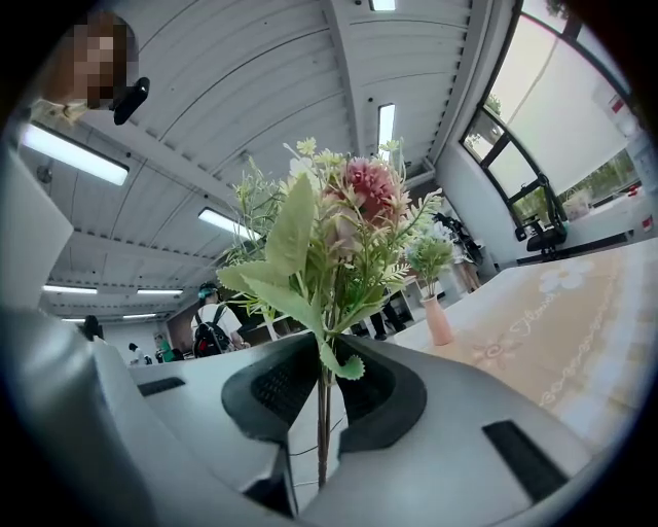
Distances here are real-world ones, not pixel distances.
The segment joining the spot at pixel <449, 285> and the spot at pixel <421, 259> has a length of 2.98 m.
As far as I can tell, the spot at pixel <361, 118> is 1.50 m from the camera.
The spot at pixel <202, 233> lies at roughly 2.35 m from the camera.
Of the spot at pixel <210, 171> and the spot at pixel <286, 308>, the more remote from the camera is the spot at pixel <210, 171>.
